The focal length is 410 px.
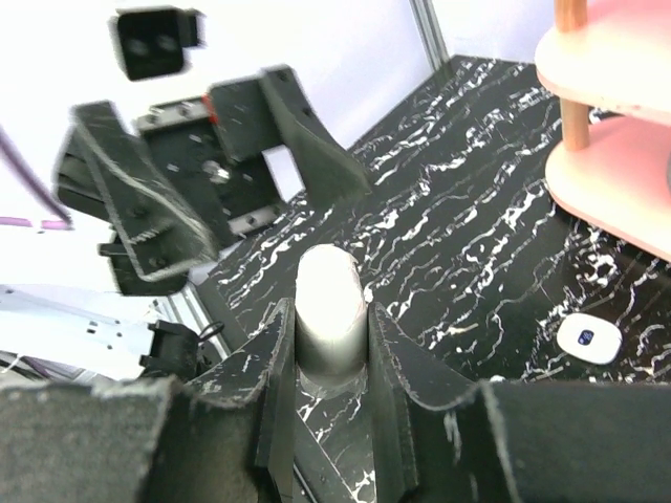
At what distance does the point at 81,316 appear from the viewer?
458 mm

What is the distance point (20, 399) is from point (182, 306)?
0.79 meters

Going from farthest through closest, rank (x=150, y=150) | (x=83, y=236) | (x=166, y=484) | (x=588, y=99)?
(x=588, y=99), (x=83, y=236), (x=150, y=150), (x=166, y=484)

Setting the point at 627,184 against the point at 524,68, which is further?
the point at 524,68

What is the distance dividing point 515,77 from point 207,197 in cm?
70.4

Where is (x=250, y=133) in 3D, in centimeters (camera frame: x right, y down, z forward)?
(-5.9, -8.1, 27.1)

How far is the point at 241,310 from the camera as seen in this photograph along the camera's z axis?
27.21 inches

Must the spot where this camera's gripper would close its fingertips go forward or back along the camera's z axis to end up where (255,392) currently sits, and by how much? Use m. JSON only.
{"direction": "back", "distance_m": 0.080}

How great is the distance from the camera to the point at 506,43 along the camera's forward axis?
30.07 inches

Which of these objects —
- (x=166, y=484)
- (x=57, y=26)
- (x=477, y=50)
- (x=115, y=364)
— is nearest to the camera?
(x=166, y=484)

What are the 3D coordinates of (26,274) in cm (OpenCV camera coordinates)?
(-27.1, 1.6, 35.2)

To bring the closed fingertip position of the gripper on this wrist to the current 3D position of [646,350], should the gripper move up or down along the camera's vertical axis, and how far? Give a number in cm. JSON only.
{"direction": "down", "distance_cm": 7.3}

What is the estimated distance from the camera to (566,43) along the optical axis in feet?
1.39

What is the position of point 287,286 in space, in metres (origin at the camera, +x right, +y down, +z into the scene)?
(-0.085, 0.051, 0.678)

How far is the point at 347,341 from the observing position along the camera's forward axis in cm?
12.8

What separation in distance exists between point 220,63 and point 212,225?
0.55 metres

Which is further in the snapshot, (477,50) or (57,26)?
(477,50)

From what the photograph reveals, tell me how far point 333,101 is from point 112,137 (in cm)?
67.6

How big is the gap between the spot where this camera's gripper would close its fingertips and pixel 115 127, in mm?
162

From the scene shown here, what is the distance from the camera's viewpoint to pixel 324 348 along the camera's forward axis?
0.13 meters

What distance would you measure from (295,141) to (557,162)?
16.95 inches

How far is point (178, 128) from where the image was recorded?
0.26 meters

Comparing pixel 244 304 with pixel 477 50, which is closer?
pixel 244 304

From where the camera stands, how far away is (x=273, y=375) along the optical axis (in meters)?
0.08

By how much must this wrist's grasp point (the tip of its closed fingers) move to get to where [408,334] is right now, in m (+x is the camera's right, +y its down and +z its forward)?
(0.089, 0.081, 0.374)

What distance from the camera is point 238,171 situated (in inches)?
11.03

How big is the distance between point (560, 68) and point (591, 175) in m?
0.17
